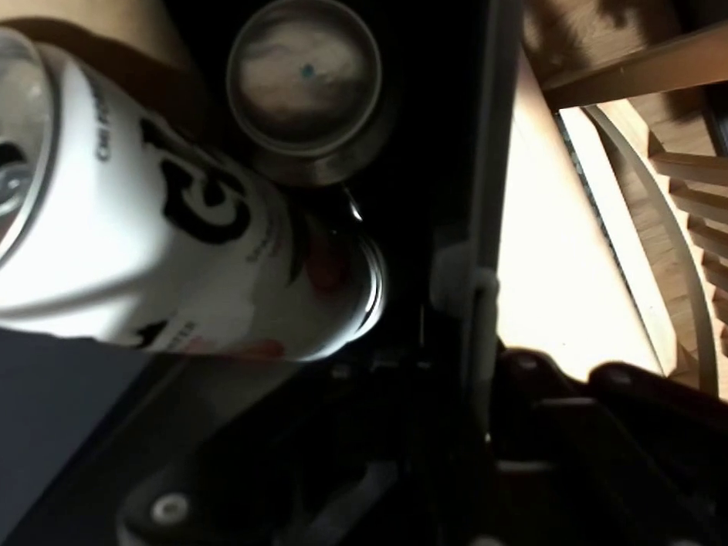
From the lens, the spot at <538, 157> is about 45 centimeters away.
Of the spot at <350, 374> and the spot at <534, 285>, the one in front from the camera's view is the spot at <350, 374>.
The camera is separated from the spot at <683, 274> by 70 centimeters.
